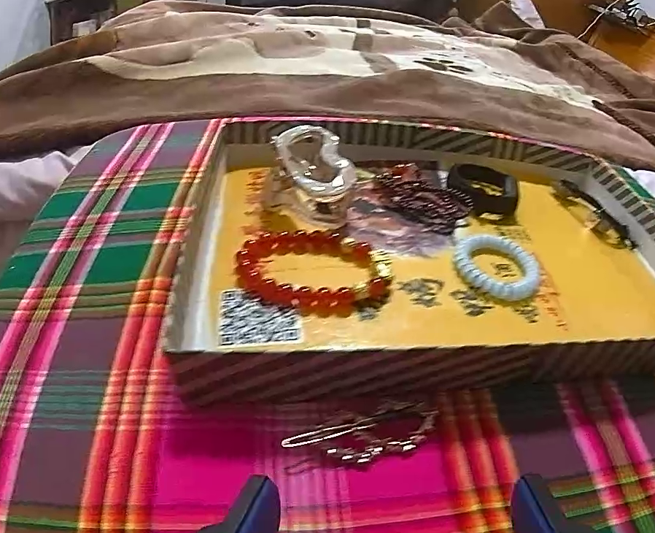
* **farther from viewpoint the point at [433, 4] vs the point at [309, 39]:** point at [433, 4]
* **farther from viewpoint the point at [435, 402] vs the point at [311, 87]:** point at [311, 87]
* **farther from viewpoint the point at [253, 427] vs the point at [33, 223]:** point at [33, 223]
* **camera range to the point at [224, 329] (centimetres):** 20.6
* **line length the point at [311, 87] to the point at [253, 427] (centimetres):** 60.2
* **the point at [33, 223]–the point at [309, 39] distance (centimetres):** 81.3
